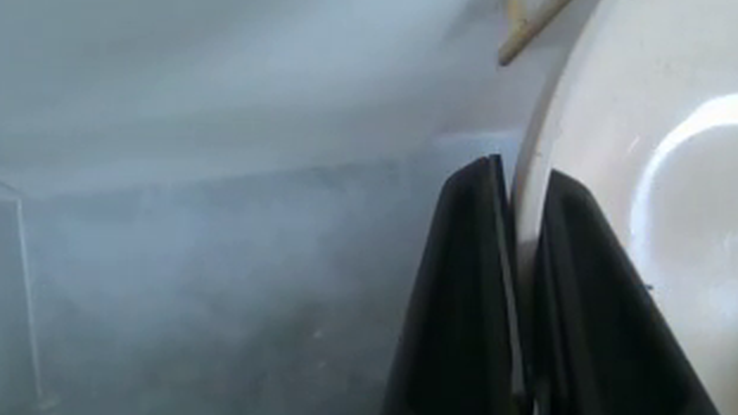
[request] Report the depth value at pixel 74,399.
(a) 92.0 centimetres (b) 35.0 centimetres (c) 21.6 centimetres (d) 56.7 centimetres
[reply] (a) 92.0 centimetres
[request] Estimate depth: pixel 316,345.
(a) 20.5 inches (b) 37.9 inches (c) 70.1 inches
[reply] (b) 37.9 inches
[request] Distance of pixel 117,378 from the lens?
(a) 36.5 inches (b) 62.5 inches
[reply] (a) 36.5 inches
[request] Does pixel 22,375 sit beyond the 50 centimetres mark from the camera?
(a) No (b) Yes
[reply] (b) Yes
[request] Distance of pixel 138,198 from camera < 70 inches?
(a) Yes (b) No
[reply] (a) Yes
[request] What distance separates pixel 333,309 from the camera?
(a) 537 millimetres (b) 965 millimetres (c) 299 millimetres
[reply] (b) 965 millimetres
